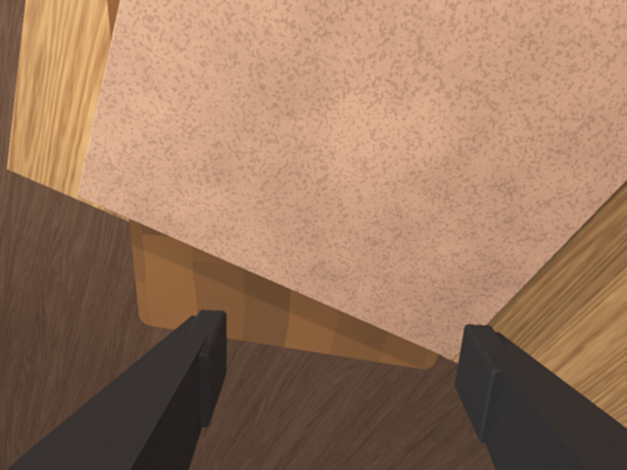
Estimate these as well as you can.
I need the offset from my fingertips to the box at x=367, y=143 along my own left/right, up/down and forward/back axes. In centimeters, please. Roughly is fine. 2 cm right; 5 cm up; 12 cm forward
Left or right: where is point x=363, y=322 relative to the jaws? right
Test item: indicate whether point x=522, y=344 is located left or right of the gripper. right
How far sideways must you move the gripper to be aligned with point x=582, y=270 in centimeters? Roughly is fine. 17 cm right
